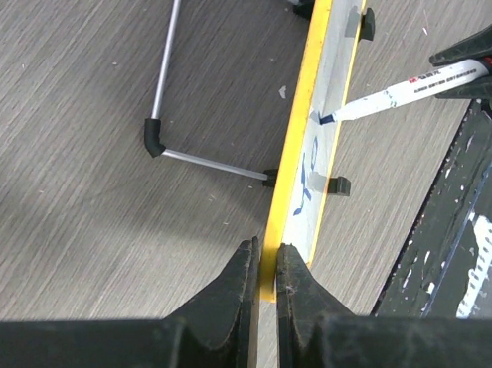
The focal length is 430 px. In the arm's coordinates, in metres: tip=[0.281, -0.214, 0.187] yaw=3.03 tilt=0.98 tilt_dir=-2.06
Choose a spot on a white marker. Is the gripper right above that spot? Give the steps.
White marker: at (446, 77)
Spot straight below the gripper: (149, 226)
Offset right in the picture ≈ 0.094 m
Offset up in the picture ≈ 0.074 m
Picture right, in the arm's axes = (cos(yaw), sin(yaw)) = (cos(3.03), sin(3.03)) = (-0.994, 0.111)
Picture up, in the arm's axes = (-sin(yaw), cos(yaw)) = (-0.111, -0.994)
Move = offset right × picture right + offset up × picture up = 0.094 × (-0.994, 0.111) + 0.074 × (-0.111, -0.994) = (-0.102, -0.063) m
Target = tip + move = (0.281, -0.214) + (-0.102, -0.063) = (0.179, -0.277) m
Length of the move = √((-0.102)² + (-0.063)²) = 0.120 m
Lined up (within 0.02 m)? 0.120 ≥ 0.02, so no
